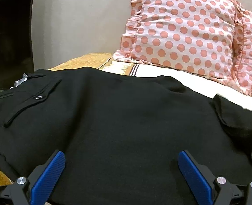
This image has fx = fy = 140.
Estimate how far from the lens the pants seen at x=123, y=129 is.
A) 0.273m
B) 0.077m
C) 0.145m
C)

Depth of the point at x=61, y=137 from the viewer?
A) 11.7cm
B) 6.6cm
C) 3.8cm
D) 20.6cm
A)

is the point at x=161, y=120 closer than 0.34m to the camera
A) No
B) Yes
B)

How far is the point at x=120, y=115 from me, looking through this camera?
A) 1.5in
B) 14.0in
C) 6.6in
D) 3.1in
C)

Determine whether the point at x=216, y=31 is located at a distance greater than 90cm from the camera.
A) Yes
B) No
B)

